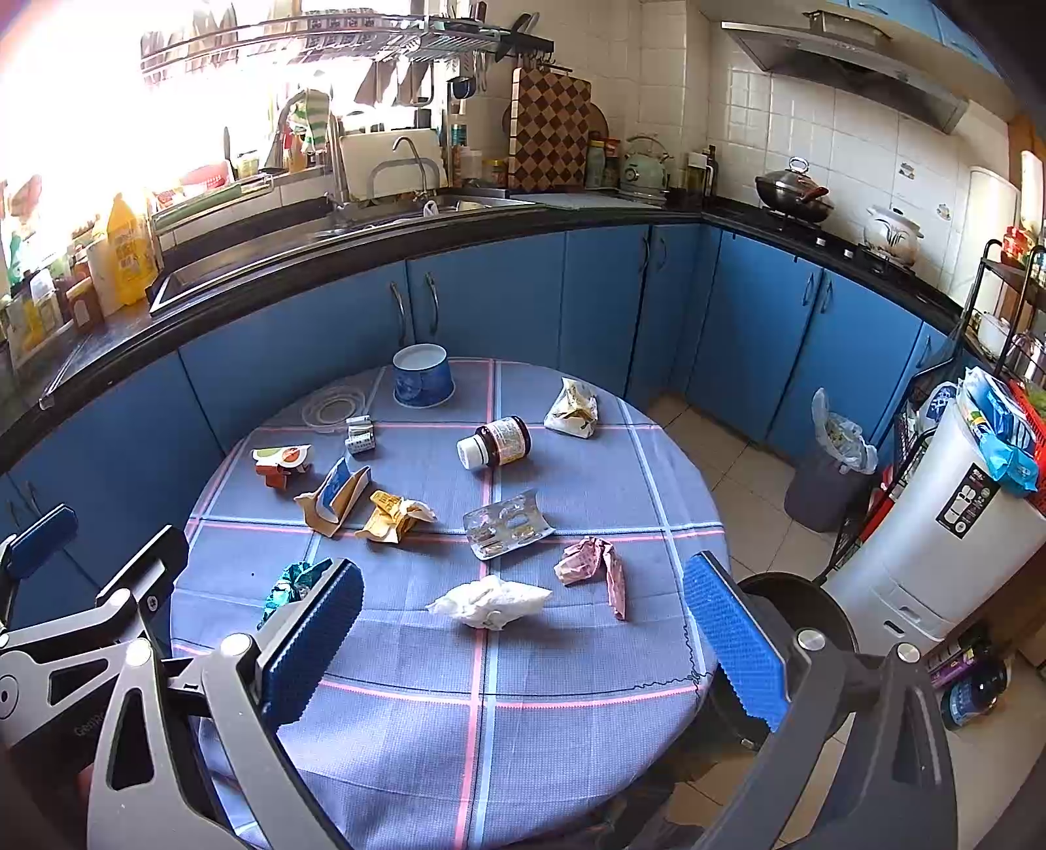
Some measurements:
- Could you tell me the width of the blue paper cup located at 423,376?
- 7.5 centimeters, roughly.
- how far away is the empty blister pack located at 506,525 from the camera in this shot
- Its depth is about 35.8 centimeters.
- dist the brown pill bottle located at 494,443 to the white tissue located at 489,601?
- Best guess: 17.1 centimeters.
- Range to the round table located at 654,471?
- Its depth is about 42.3 centimeters.
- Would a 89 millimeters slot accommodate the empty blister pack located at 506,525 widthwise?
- Yes.
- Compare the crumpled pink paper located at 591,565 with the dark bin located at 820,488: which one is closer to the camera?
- It looks like the crumpled pink paper is nearer.
